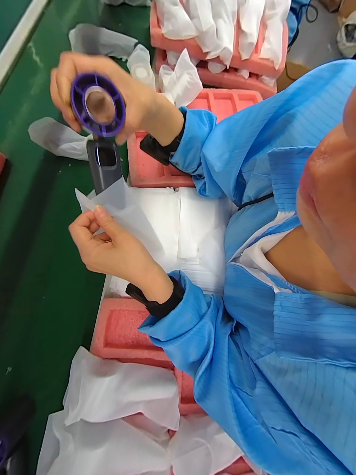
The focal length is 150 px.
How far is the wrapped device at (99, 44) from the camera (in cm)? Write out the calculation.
Opposite edges: (68, 35), (135, 47)
Physical span ≈ 21.6 cm
Apparent span = √((135 - 68)² + (47 - 35)²) = 68 px
Depth = focal length · physical span / apparent span = 150 · 21.6 / 68 = 47.6 cm
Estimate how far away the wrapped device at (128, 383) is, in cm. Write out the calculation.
Opposite edges: (64, 396), (178, 396)
Physical span ≈ 18.6 cm
Apparent span = 178 - 64 = 114 px
Depth = focal length · physical span / apparent span = 150 · 18.6 / 114 = 24.5 cm
